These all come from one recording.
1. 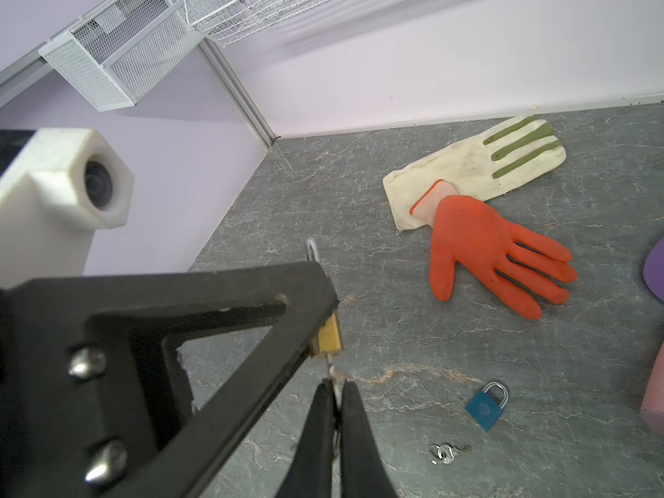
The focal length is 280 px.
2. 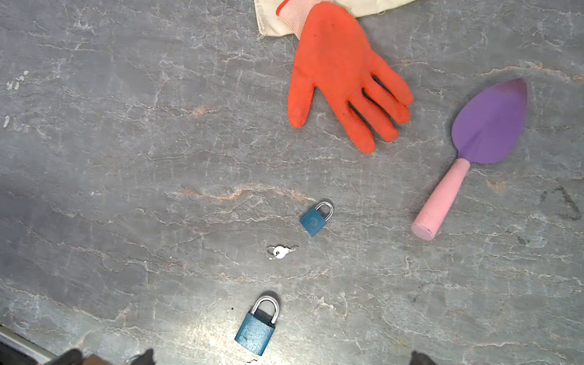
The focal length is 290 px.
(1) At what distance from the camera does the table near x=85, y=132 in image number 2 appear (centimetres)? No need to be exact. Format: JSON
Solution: {"value_cm": 39}
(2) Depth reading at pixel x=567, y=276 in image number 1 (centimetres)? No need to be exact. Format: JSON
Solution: {"value_cm": 29}
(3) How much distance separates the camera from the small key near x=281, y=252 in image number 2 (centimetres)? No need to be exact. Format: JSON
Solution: {"value_cm": 36}
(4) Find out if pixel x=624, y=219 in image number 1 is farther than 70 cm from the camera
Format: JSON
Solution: {"value": false}
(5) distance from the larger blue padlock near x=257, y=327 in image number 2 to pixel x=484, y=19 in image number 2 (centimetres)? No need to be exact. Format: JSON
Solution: {"value_cm": 46}
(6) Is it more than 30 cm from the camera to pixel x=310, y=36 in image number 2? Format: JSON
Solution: {"value": true}
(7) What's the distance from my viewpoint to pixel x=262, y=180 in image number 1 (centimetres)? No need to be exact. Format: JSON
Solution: {"value_cm": 71}
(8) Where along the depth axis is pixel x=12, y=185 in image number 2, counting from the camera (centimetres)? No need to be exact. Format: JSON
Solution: {"value_cm": 38}
